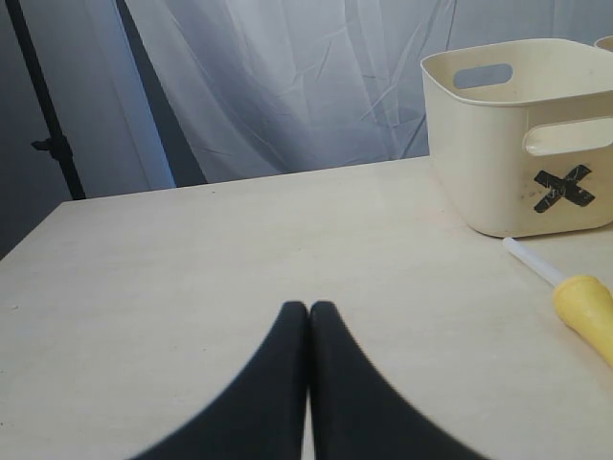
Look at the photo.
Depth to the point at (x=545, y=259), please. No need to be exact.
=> The depth is 437 mm.
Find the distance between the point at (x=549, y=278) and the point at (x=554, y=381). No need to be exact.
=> I get 112 mm.
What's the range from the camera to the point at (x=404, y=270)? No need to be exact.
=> The point at (x=404, y=270) sits about 452 mm away.
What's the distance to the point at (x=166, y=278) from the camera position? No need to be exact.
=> Estimated at 501 mm.
